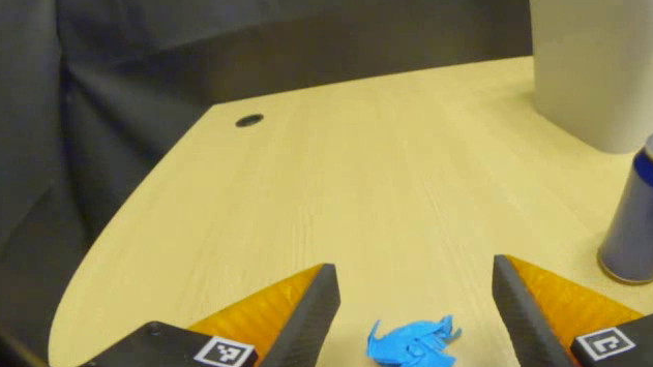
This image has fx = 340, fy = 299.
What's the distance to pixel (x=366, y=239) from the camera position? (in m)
Pixel (x=366, y=239) sits about 0.298 m away.
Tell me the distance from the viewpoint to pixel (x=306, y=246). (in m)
0.307 m from the camera.
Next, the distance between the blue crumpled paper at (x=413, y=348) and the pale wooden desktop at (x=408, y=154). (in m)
Roughly 0.285 m in a straight line.
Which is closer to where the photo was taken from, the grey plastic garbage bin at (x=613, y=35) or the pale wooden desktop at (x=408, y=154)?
Closer: the grey plastic garbage bin
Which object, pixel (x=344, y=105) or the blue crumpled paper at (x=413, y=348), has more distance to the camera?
Pixel (x=344, y=105) is more distant.
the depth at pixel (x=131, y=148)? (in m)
Close to 0.886 m.
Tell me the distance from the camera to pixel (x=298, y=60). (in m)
The camera is 0.708 m from pixel (x=298, y=60).
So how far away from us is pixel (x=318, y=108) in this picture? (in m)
Looks like 0.609 m.
